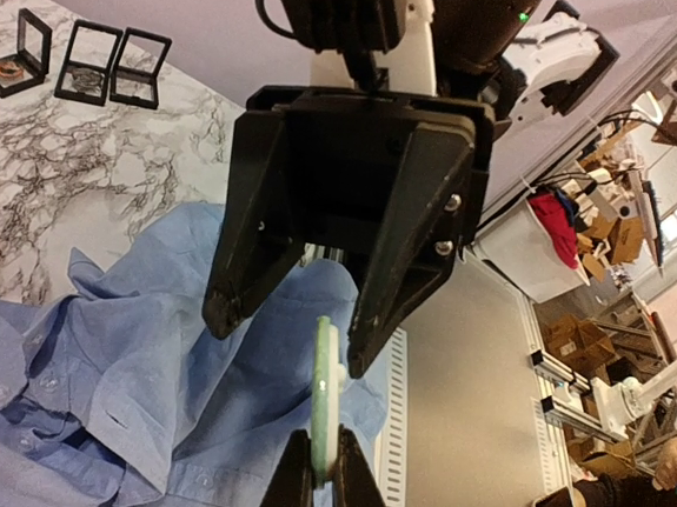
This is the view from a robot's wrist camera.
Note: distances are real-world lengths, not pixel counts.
Length of the straight line joining the point at (374, 394) and the point at (538, 162)?
566 millimetres

How much more distant from the viewpoint is the point at (535, 140) than the point at (7, 173)?
380 millimetres

Let me know the depth of the point at (538, 162).
700 millimetres

Camera-wise, the point at (666, 327) or the point at (619, 320), which is closer?
the point at (666, 327)

the depth at the point at (413, 122)?
130 millimetres

